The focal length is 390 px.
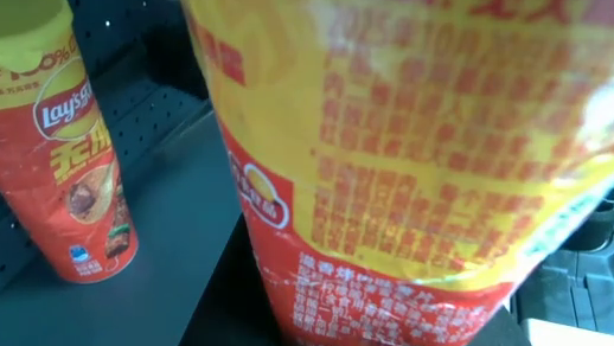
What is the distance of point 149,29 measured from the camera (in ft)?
1.300

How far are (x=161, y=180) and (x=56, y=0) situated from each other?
0.747 ft

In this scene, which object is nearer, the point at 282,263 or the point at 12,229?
the point at 282,263

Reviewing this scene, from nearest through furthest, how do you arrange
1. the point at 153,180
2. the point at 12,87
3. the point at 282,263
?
the point at 282,263 < the point at 12,87 < the point at 153,180

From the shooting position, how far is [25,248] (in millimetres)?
319

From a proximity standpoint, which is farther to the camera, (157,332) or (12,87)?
(157,332)

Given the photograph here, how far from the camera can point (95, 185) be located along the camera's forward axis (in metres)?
0.259

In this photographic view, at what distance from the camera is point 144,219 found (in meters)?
0.365

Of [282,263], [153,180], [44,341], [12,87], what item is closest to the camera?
[282,263]

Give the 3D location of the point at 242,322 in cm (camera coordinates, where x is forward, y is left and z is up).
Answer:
(7.2, 1.2, -2.8)

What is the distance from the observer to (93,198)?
0.260m

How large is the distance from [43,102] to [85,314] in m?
0.176

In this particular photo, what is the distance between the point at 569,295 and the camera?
43.4cm

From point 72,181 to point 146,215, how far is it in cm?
13.2

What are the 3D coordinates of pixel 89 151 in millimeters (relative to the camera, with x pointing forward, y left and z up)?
(242, 137, 14)

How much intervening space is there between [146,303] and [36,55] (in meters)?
0.201

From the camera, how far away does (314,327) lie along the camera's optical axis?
0.065 meters

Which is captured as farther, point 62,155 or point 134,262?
point 134,262

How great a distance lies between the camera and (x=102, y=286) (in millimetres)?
309

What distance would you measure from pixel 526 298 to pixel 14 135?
486mm

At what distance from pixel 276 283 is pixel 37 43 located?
191mm

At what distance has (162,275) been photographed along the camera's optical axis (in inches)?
12.81

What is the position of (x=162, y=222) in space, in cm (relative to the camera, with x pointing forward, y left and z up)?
(36.6, 13.8, -4.7)
